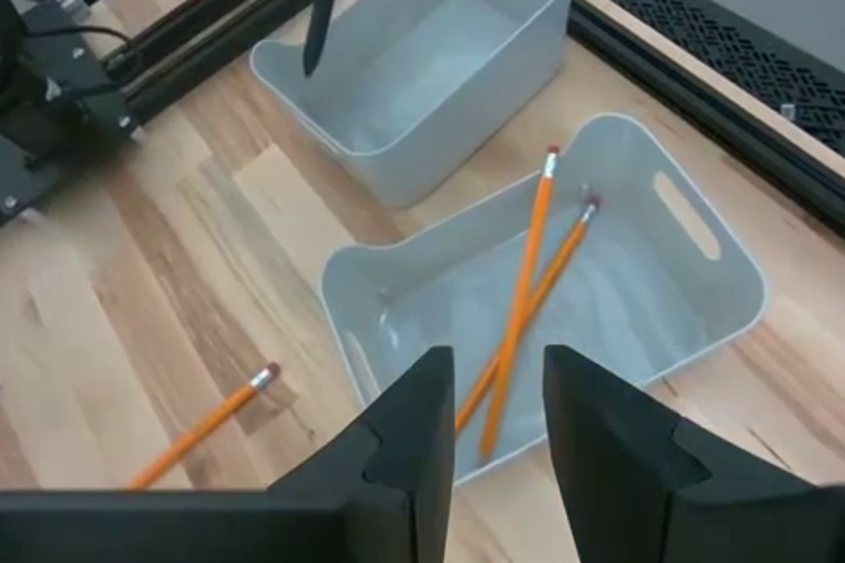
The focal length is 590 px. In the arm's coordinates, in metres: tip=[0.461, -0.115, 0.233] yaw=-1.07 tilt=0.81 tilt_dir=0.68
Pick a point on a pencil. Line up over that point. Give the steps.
Pencil: pixel (185, 443)
Where the gripper would land: (540, 478)
Gap right in the picture ≈ -0.222 m
Gap up in the picture ≈ 0.023 m
Picture right, in the arm's axes = (cos(yaw), sin(yaw)) = (cos(-1.07), sin(-1.07)) = (0.480, -0.877)
Picture up, in the arm's axes = (-sin(yaw), cos(yaw)) = (0.877, 0.480)
Move = gap right × picture right + gap up × picture up = -0.222 × (0.480, -0.877) + 0.023 × (0.877, 0.480) = (-0.086, 0.206) m
Goal = tip + move = (0.461, -0.115) + (-0.086, 0.206) = (0.375, 0.091) m
Length of the move = √((-0.086)² + 0.206²) = 0.223 m
Lined up already (within 0.02 m)? 0.223 ≥ 0.02, so no
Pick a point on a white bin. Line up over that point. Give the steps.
White bin: pixel (446, 44)
Where the gripper would land: (540, 478)
Gap right in the picture ≈ -0.055 m
Gap up in the picture ≈ 0.327 m
Picture right, in the arm's axes = (cos(yaw), sin(yaw)) = (cos(-1.07), sin(-1.07)) = (0.480, -0.877)
Picture up, in the arm's axes = (-sin(yaw), cos(yaw)) = (0.877, 0.480)
Move = gap right × picture right + gap up × picture up = -0.055 × (0.480, -0.877) + 0.327 × (0.877, 0.480) = (0.260, 0.205) m
Goal = tip + move = (0.461, -0.115) + (0.260, 0.205) = (0.721, 0.090) m
Length of the move = √(0.260² + 0.205²) = 0.331 m
Lined up already (within 0.02 m)? 0.331 ≥ 0.02, so no
